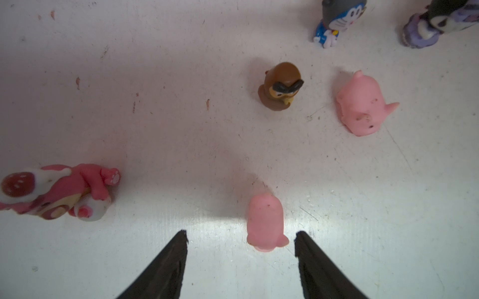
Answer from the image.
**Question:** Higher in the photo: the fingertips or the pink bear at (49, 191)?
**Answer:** the pink bear at (49, 191)

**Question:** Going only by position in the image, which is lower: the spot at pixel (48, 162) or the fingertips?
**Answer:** the fingertips

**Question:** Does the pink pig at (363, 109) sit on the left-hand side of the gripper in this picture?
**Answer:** no

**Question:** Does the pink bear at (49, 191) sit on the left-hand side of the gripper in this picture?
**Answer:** yes

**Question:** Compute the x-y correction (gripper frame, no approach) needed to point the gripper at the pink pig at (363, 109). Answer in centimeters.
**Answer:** right by 9.6cm, then up by 5.3cm

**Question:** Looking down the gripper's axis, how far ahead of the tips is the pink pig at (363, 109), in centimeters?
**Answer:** ~6.7cm

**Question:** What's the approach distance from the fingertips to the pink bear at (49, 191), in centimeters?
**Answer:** ~1.9cm

